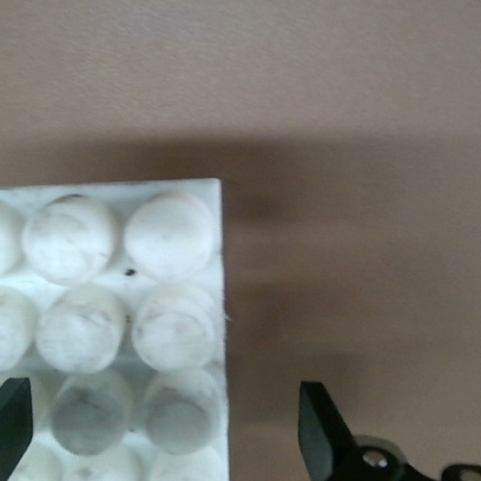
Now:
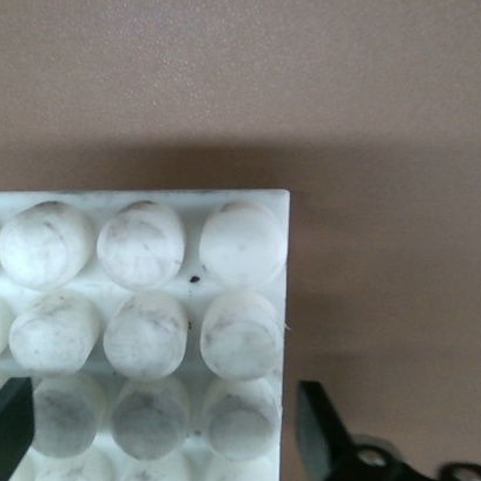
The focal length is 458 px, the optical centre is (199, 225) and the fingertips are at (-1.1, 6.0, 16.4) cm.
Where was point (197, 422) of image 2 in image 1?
[136, 416]
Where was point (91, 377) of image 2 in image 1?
[32, 375]
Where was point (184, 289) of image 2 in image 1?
[119, 282]
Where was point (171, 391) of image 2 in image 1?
[109, 386]
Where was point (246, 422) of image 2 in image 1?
[183, 414]
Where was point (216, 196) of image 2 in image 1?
[145, 187]
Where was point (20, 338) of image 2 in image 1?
out of view
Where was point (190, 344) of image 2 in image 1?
[126, 338]
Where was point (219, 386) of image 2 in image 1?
[158, 379]
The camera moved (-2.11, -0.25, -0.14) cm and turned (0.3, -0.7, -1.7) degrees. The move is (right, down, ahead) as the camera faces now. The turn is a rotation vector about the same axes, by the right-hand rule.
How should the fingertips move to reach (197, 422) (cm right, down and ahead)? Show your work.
In image 1: (136, 416)
Lens distortion: small
With the camera's turn undone = (136, 416) rotated by (-0.3, 0.7, 1.7) degrees = (136, 417)
Parallax in x = 136 - 197 = -61 px
Pixels from centre = 136 - 199 = -63 px
Depth = (focal length * move right - pixels from centre * move ahead) / parallax = (458 * (-2.11) - (-63) * (-0.14)) / (-61) = (-966.38 - 8.82) / (-61) = -975.2 / (-61) = 16.0 cm
Right of the camera = (x - centre x) * depth / focal length = (197 - 199) * 16.0 / 458 = -0.1 cm
Down from the camera = (y - centre y) * depth / focal length = (422 - 225) * 16.0 / 458 = 6.9 cm
From the fingertips = (right, down, depth) - fingertips = (-0.1, 6.9, 16.0) - (-1.1, 6.0, 16.4) = (1.0, 0.9, -0.4) cm
Between the fingers? yes
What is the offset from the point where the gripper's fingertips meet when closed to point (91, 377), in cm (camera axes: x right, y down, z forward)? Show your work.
In image 1: (32, 375)
Lens distortion: small
With the camera's turn undone = (32, 375) rotated by (-0.3, 0.7, 1.7) degrees = (34, 372)
Parallax in x = 34 - 91 = -57 px
Pixels from centre = 34 - 199 = -165 px
Depth = (focal length * move right - pixels from centre * move ahead) / parallax = (458 * (-2.11) - (-165) * (-0.14)) / (-57) = (-966.38 - 23.1) / (-57) = -989.48 / (-57) = 17.4 cm
Right of the camera = (x - centre x) * depth / focal length = (91 - 199) * 17.4 / 458 = -4.1 cm
Down from the camera = (y - centre y) * depth / focal length = (377 - 225) * 17.4 / 458 = 5.8 cm
From the fingertips = (right, down, depth) - fingertips = (-4.1, 5.8, 17.4) - (-1.1, 6.0, 16.4) = (-3.0, -0.2, 1.0) cm
Between the fingers? maybe
